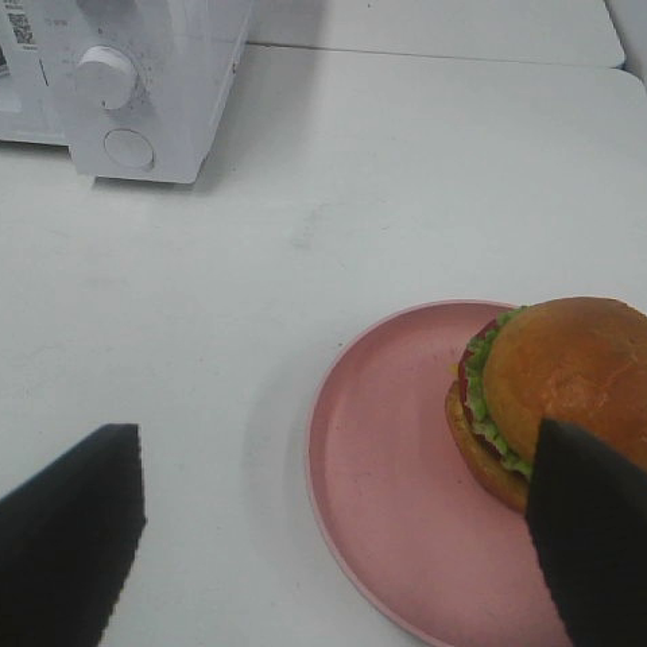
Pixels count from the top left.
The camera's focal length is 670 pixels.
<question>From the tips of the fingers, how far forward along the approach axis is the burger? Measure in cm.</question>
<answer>~16.7 centimetres</answer>
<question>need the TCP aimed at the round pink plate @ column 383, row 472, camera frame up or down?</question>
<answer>Down</answer>
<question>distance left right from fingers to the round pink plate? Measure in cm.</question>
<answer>Right 3.1 centimetres</answer>
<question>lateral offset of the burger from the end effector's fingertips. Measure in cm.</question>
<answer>Right 11.3 centimetres</answer>
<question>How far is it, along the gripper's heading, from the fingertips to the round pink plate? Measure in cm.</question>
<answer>~21.7 centimetres</answer>
